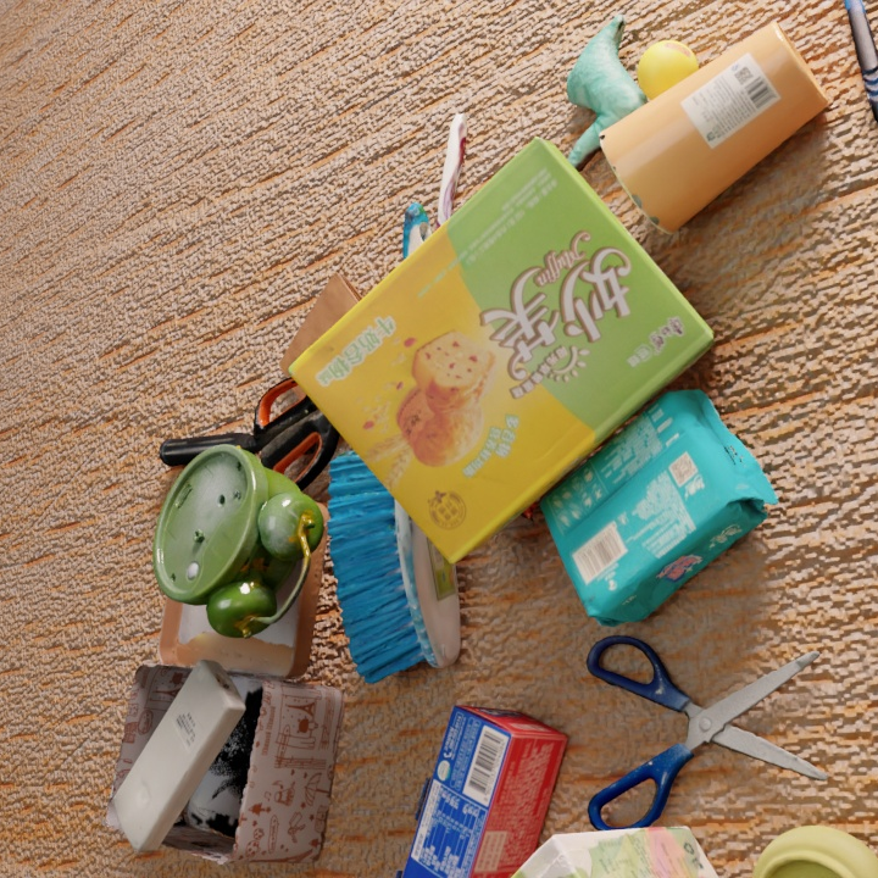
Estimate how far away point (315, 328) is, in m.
0.910
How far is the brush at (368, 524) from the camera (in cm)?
75.7
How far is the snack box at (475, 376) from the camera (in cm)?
67.6
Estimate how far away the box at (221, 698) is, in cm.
85.5
